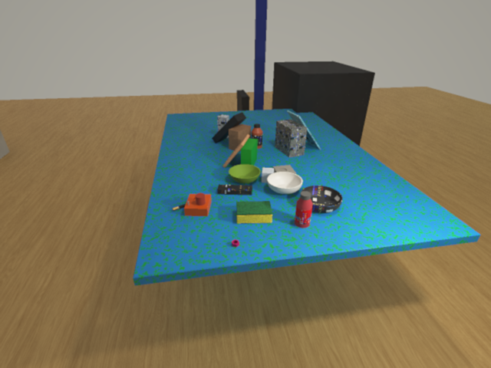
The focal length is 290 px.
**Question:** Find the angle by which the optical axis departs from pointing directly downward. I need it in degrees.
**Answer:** approx. 61 deg

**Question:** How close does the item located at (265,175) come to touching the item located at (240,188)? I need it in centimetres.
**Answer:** approx. 6.8 centimeters

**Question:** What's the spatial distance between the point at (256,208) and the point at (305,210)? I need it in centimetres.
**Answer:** approx. 15.2 centimeters

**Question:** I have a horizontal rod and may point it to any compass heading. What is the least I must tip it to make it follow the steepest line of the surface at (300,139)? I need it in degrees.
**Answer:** approx. 90 deg

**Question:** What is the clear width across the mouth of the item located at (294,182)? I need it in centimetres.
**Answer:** approx. 12.1 centimeters

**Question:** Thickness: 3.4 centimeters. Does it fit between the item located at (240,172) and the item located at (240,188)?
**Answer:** no

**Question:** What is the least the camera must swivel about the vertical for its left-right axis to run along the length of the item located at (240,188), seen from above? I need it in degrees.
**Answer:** approx. 3 deg

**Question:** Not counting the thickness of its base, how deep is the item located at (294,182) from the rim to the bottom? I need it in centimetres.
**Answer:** approx. 3.9 centimeters

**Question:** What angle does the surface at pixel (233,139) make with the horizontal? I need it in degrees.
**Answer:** approx. 90 deg

